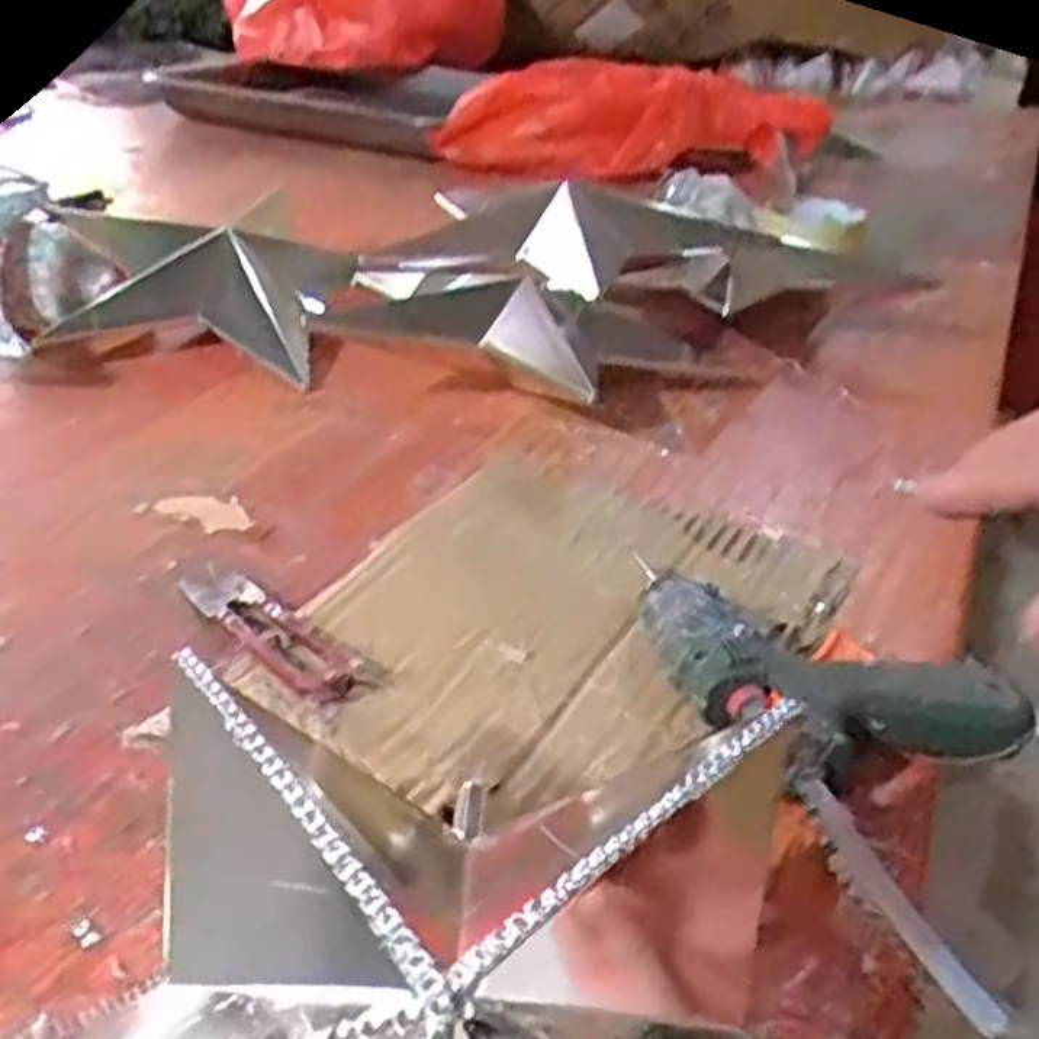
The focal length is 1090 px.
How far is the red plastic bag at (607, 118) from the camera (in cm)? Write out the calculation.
Opposite edges: (434, 131), (832, 128)
Actual size ≈ 37.3 cm
Size in pixels = √((832 − 434)² + (131 − 128)²) = 398 px
Depth = focal length × actual size / size in pixels = 1090 × 37.3 / 398 = 102.2 cm
